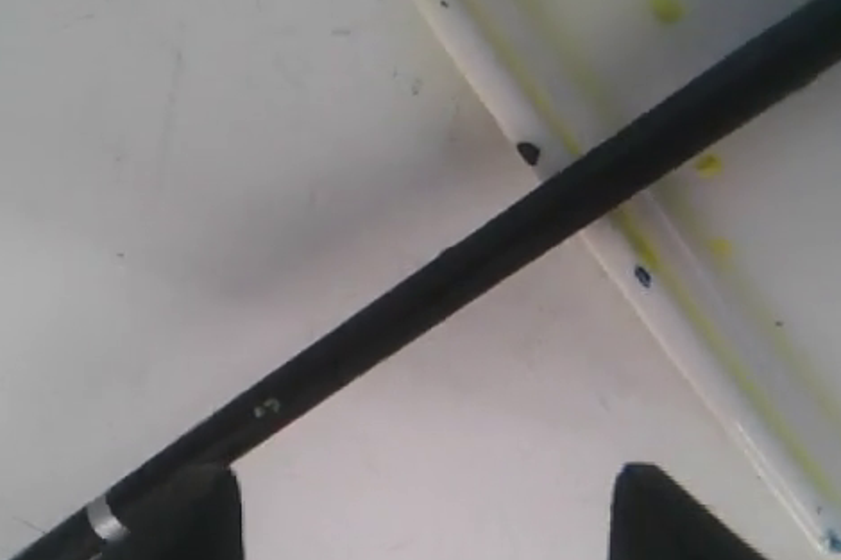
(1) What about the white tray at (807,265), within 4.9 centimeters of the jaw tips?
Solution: no
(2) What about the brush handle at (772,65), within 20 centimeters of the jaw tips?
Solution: yes
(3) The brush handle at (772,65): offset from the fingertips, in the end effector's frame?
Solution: 6.6 centimeters to the right; 5.3 centimeters up; 7.1 centimeters forward
